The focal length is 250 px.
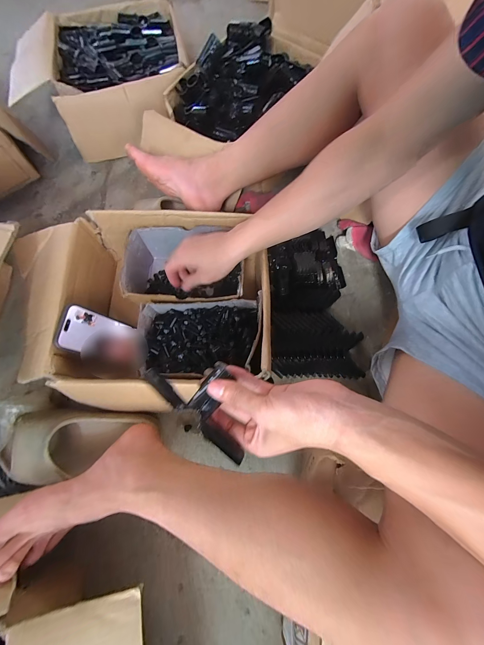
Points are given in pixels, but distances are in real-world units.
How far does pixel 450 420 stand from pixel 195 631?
0.461 m

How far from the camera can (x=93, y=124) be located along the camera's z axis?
601mm

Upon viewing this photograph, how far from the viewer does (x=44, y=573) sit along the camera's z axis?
1.142 feet

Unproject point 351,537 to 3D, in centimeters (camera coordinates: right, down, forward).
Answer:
(10.6, 20.8, 24.5)

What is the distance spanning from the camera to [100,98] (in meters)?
0.579

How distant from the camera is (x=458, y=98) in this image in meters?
0.248

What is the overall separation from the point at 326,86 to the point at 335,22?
1.562ft

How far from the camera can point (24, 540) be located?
1.029 ft

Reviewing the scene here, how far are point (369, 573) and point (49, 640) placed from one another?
34.0 cm

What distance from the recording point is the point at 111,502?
12.71 inches

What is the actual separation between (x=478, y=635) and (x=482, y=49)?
45.6 centimetres

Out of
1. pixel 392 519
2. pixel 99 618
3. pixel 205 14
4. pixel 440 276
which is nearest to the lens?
pixel 392 519

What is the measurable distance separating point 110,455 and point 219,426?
19.5cm

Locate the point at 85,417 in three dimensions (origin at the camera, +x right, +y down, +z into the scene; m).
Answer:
(-0.250, 0.152, 0.406)

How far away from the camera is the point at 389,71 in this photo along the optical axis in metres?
0.392

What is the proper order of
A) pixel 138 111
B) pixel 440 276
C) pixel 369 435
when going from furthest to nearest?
pixel 138 111 > pixel 440 276 > pixel 369 435

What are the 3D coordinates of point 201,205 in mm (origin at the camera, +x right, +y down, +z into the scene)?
(-85, -242, 526)

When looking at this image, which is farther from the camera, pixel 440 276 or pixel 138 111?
pixel 138 111

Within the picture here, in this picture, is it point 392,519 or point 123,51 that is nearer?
point 392,519

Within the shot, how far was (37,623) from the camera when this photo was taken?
27.2 centimetres

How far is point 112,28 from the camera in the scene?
2.213 feet

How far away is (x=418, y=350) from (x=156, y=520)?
0.433 m

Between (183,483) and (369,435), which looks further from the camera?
(183,483)
